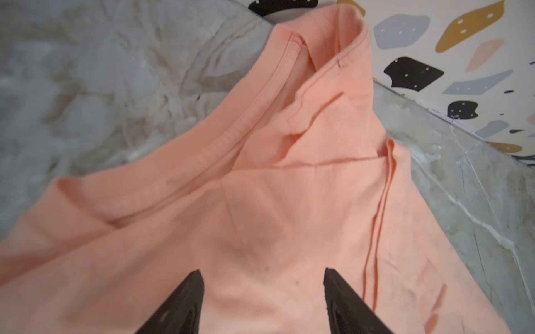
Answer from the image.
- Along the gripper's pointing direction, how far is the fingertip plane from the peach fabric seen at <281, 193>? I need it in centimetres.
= 4.9
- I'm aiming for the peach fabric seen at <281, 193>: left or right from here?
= right
